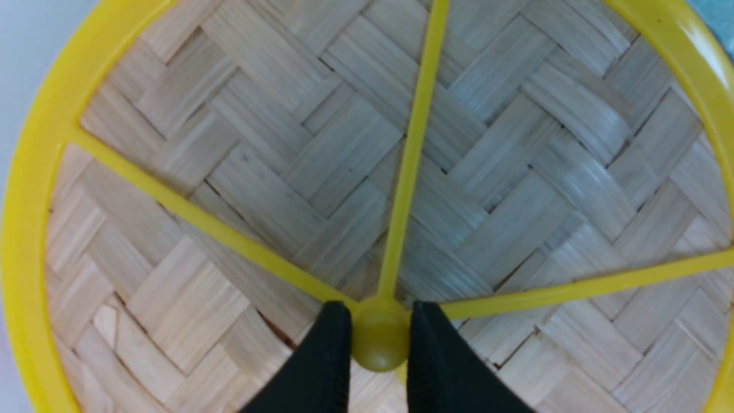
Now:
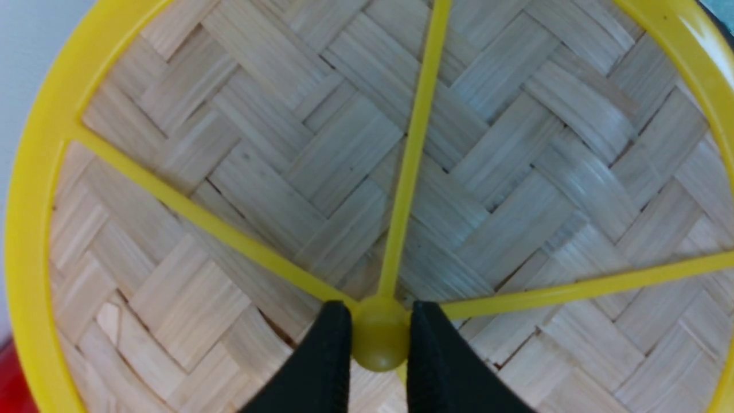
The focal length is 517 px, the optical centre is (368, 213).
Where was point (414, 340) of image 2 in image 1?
on the gripper
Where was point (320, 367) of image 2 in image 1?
on the gripper
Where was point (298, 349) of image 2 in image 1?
on the gripper
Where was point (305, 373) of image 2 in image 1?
on the gripper
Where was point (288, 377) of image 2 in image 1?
on the gripper
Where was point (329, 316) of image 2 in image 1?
on the gripper
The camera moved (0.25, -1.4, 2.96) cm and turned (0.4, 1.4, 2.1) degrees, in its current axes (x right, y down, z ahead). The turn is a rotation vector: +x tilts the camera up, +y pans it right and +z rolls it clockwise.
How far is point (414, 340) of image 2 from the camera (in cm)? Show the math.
Match in image 1: it moves with the camera, so can't triangulate
Estimated depth ≈ 10.4 cm
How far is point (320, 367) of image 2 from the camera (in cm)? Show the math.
Match in image 1: it moves with the camera, so can't triangulate
Estimated depth ≈ 8.6 cm
